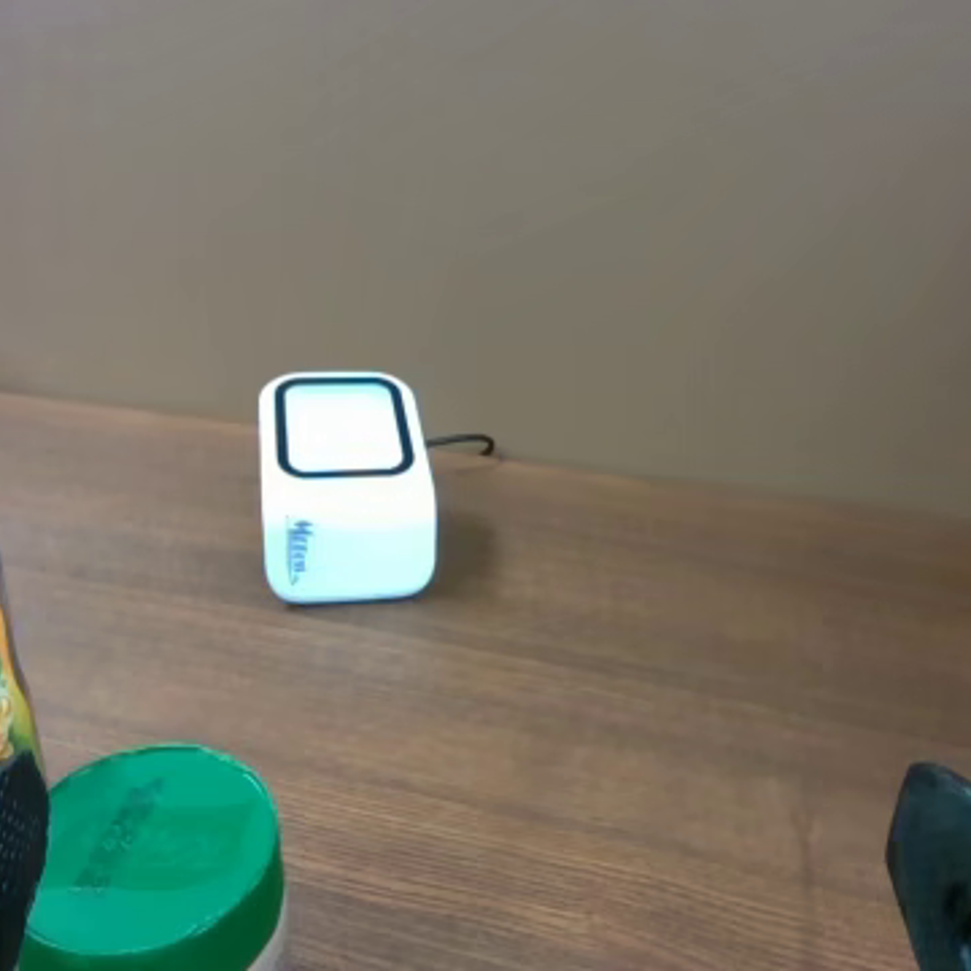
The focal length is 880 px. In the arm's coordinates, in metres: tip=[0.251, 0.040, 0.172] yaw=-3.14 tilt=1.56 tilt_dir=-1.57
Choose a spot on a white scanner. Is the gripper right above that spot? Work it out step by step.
White scanner: pixel (349, 489)
Going straight down, the gripper lands: below the image
Offset right in the image: about -0.054 m
Offset up in the image: about 0.331 m
Image right, in the arm's axes = (cos(yaw), sin(yaw)) = (cos(-3.14), sin(-3.14)) = (-1.000, -0.002)
Image up, in the arm's axes = (-sin(yaw), cos(yaw)) = (0.002, -1.000)
Move = offset right * image right + offset up * image up = -0.054 * (-1.000, -0.002) + 0.331 * (0.002, -1.000) = (0.055, -0.331) m
Goal = tip + move = (0.251, 0.040) + (0.055, -0.331) = (0.306, -0.291) m
Length of the move = sqrt(0.055^2 + (-0.331)^2) = 0.336 m
Lined up (within 0.02 m)? 0.336 >= 0.02, so no
